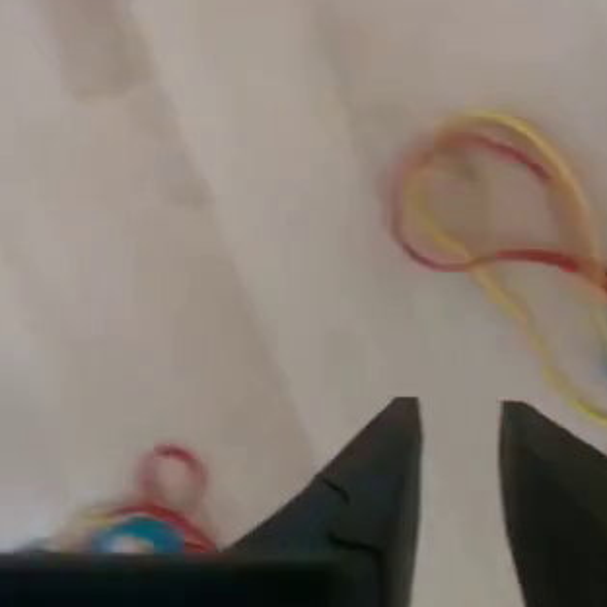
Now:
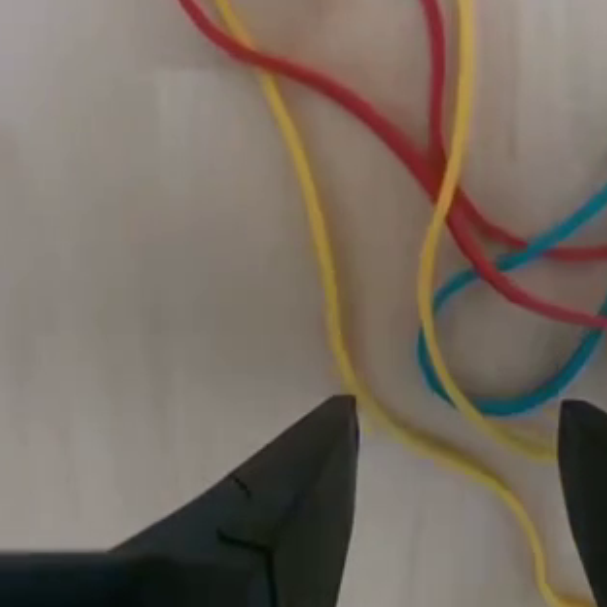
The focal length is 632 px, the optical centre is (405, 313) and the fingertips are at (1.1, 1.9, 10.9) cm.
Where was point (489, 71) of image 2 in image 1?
[592, 198]
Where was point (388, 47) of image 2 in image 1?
[535, 216]
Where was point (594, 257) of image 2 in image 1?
out of view
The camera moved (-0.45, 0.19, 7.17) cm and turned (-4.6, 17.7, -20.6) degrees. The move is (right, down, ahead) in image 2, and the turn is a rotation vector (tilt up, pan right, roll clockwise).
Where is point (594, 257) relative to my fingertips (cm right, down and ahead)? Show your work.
Match in image 1: out of view, so can't triangulate
Depth ≈ 10.5 cm
Right of the camera = (x - centre x) · depth / focal length = (594 - 405) · 10.5 / 632 = 3.1 cm
Down from the camera = (y - centre y) · depth / focal length = (257 - 313) · 10.5 / 632 = -0.9 cm
From the fingertips = (right, down, depth) - fingertips = (3.1, -0.9, 10.5) - (1.1, 1.9, 10.9) = (2.0, -2.8, -0.4) cm
Is that point where the fingertips would close? no
